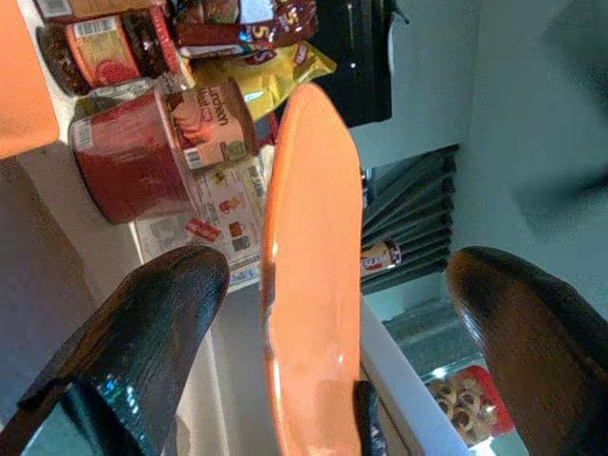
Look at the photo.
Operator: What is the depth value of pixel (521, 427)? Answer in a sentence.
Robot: Pixel (521, 427) lies at roughly 7.5 centimetres from the camera.
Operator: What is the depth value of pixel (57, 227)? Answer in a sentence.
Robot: Pixel (57, 227) lies at roughly 24.5 centimetres from the camera.
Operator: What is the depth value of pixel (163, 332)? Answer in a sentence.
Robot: Pixel (163, 332) lies at roughly 6.7 centimetres from the camera.
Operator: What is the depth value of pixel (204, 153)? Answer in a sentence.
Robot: Pixel (204, 153) lies at roughly 37.7 centimetres from the camera.
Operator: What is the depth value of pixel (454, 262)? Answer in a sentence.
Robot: Pixel (454, 262) lies at roughly 10.1 centimetres from the camera.
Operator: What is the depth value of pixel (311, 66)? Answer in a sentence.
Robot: Pixel (311, 66) lies at roughly 46.4 centimetres from the camera.
